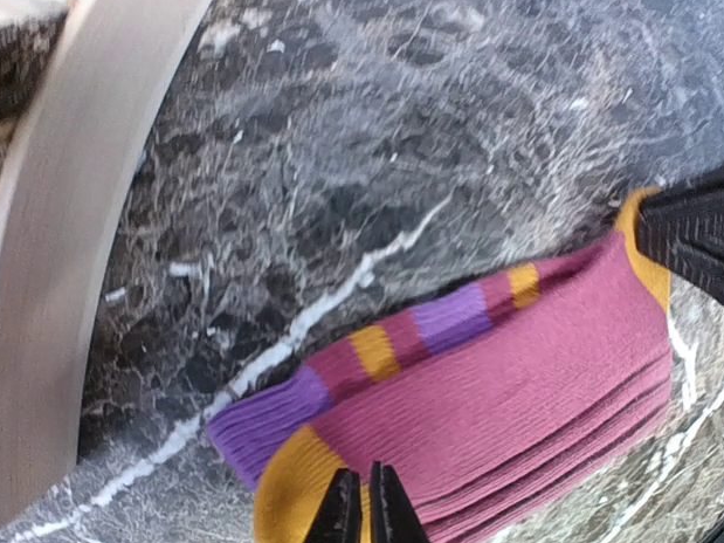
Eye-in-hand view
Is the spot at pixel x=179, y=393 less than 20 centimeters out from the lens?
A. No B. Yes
B
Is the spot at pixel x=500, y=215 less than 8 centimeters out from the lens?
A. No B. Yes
A
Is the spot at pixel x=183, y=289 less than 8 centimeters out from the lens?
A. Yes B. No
B
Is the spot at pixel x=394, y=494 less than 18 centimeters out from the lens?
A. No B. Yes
B
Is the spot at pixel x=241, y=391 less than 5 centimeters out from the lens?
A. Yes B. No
B
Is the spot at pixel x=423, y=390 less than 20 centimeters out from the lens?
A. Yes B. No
A
